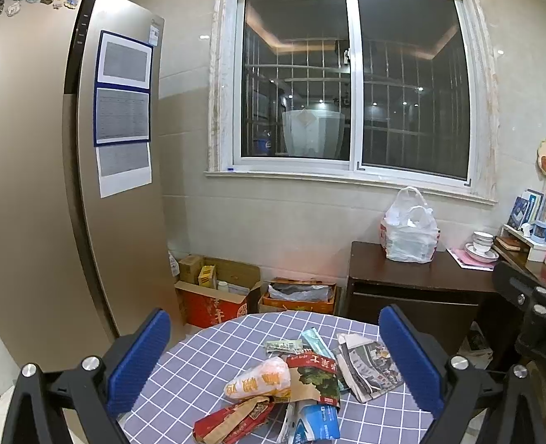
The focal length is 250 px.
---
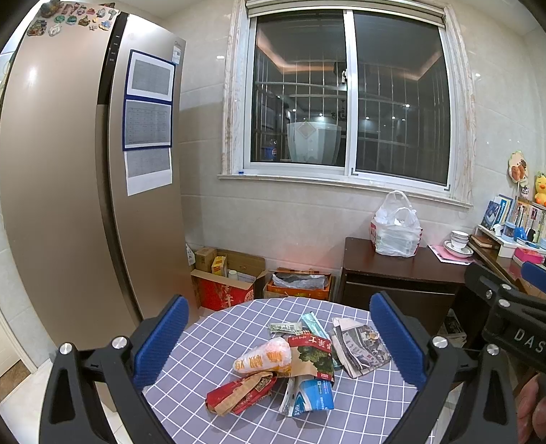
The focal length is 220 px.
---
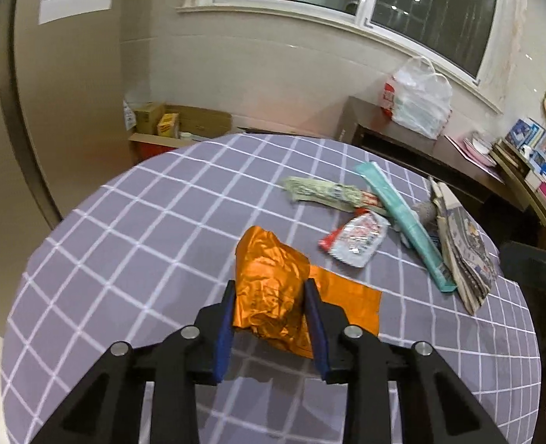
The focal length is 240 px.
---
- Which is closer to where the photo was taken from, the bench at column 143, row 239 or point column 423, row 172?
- the bench at column 143, row 239
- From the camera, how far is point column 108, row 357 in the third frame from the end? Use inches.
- 2.5 inches
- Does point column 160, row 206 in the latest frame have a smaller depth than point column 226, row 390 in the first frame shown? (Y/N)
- Y
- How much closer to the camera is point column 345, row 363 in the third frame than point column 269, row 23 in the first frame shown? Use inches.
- 44.9 inches
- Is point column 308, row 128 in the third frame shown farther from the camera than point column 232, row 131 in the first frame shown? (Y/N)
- N
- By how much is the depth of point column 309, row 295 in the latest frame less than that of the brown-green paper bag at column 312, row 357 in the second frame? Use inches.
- 8.3 inches
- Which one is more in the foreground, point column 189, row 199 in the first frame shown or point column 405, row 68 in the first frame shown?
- point column 405, row 68 in the first frame shown
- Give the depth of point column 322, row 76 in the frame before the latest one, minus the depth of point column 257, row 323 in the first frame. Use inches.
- 24.6 inches
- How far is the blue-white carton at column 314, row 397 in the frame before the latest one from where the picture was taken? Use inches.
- 10.1 inches
